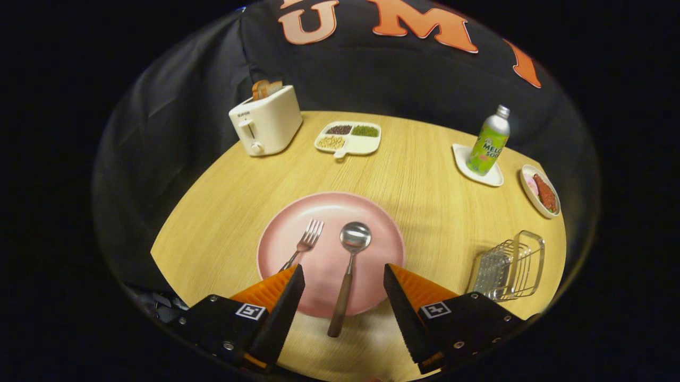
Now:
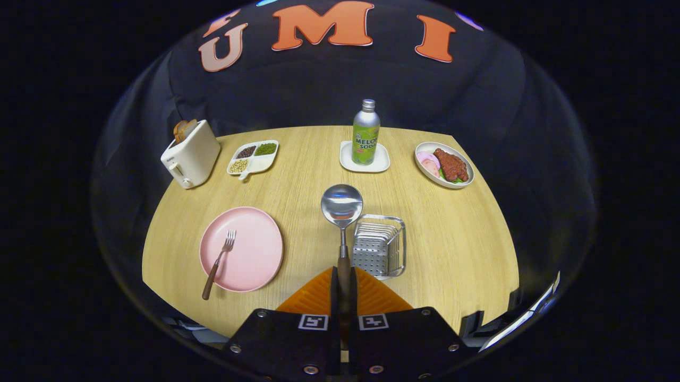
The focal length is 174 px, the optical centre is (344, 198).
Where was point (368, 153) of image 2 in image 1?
[490, 163]
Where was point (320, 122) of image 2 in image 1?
[418, 119]
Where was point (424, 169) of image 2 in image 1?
[531, 192]
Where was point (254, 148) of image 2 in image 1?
[349, 128]
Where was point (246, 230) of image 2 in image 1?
[340, 225]
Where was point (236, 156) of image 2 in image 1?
[325, 131]
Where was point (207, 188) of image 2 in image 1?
[282, 160]
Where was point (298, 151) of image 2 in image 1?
[404, 143]
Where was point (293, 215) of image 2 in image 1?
[409, 215]
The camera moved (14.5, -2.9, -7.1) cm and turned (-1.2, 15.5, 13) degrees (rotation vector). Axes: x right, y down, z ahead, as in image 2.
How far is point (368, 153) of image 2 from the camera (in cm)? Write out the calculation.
Match in image 1: (490, 163)
Lens distortion: too large to triangulate
Depth by eye ~ 40.7 cm
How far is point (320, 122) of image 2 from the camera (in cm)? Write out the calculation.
Match in image 1: (418, 119)
Lens distortion: too large to triangulate
Depth by eye ~ 67.8 cm
